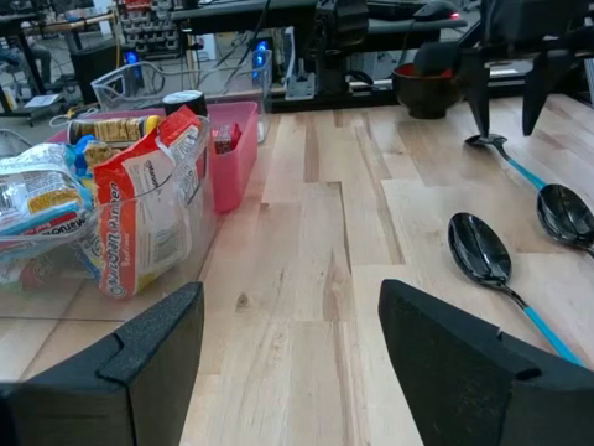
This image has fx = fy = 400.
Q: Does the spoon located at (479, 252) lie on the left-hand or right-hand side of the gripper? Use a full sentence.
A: With respect to the fingers, the spoon located at (479, 252) is located on the right.
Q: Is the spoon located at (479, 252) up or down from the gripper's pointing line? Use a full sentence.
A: In the gripper's frame, pointing straight at the spoon located at (479, 252) requires the gripper to move down.
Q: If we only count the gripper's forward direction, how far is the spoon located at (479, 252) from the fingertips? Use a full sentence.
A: To be level with the spoon located at (479, 252), the gripper must still advance 17.7 cm.
